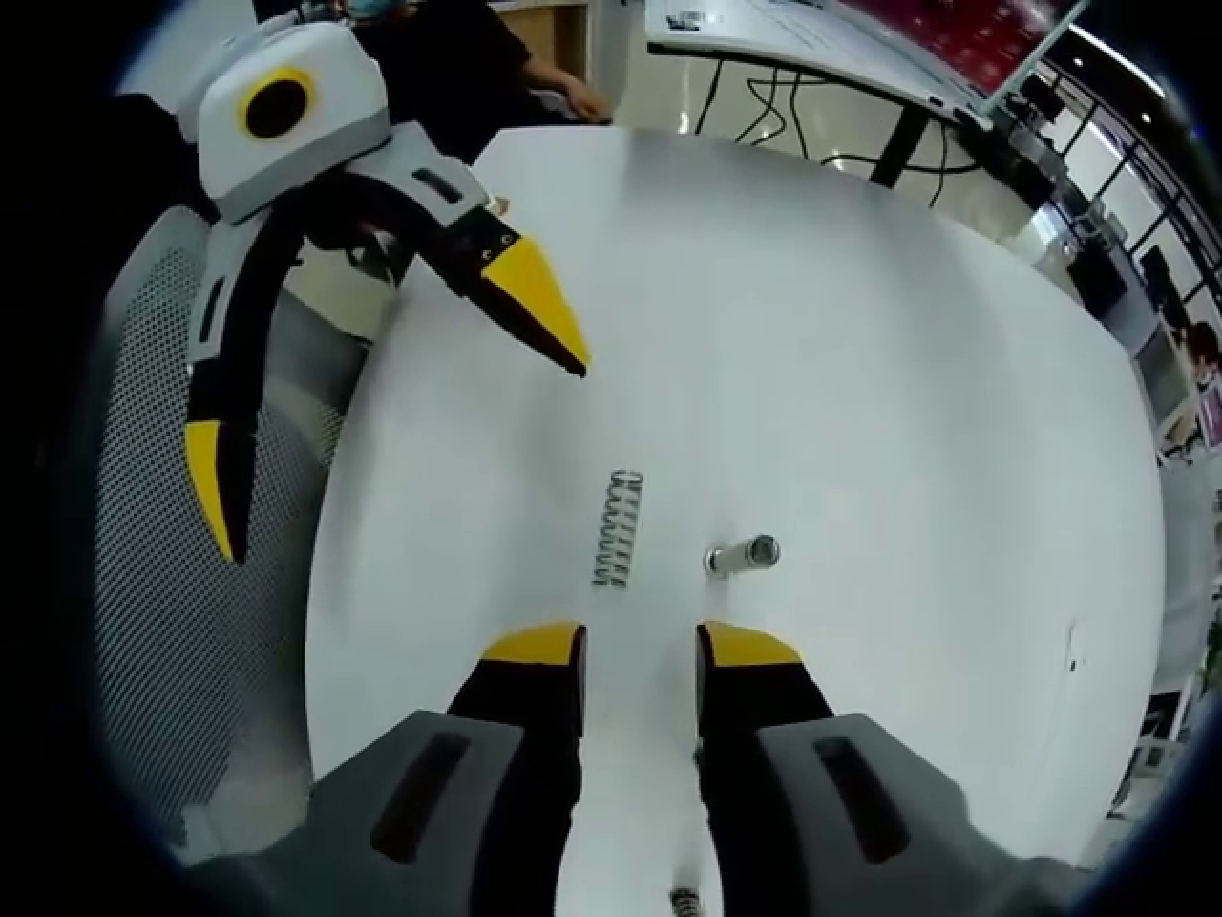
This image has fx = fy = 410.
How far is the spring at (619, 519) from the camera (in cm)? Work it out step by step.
Actual size ≈ 5.4 cm
Endpoints: (609, 585), (627, 470)
Size in pixels = sqrt((627 - 609)^2 + (585 - 470)^2) = 116 px
Distance = focal length * actual size / size in pixels = 410 * 5.4 / 116 = 19.1 cm
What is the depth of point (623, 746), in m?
0.148
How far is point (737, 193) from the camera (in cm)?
26.8
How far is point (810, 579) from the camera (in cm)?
17.6
